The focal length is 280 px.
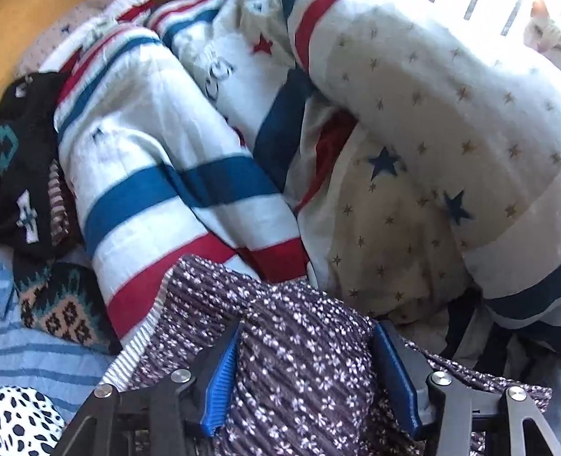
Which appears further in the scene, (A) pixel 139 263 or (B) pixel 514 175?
(A) pixel 139 263

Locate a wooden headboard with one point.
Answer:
[36, 16]

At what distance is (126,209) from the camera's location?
0.670ft

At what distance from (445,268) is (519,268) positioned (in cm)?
6.9

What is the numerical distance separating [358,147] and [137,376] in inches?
8.88

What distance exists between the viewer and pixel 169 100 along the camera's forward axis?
0.755 feet

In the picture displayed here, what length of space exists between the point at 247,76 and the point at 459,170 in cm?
23.7

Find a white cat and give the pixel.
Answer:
(557, 40)

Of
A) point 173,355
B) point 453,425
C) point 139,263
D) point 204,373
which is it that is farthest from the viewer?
point 139,263

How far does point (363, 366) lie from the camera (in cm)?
9.4

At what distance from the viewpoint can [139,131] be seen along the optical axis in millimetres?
233

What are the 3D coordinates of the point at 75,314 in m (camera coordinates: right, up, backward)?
(-0.274, -0.107, -0.274)

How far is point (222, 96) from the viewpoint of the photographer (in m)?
0.264

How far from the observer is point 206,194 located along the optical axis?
23.4 cm

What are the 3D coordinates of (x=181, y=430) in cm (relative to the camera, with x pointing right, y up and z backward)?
(-2.5, -4.8, -5.0)

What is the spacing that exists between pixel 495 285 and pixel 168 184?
27.9 centimetres

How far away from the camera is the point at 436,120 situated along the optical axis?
0.516 ft

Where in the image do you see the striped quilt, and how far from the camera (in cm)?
[224,190], 23.2 cm

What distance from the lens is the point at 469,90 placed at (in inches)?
5.21

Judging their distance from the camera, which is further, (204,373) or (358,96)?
(358,96)
